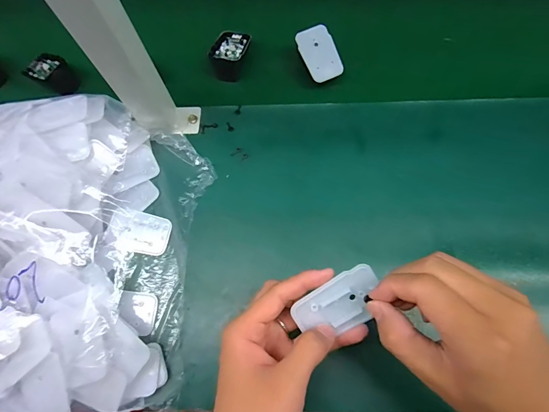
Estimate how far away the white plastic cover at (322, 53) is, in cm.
43.3
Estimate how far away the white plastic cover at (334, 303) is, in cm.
25.5
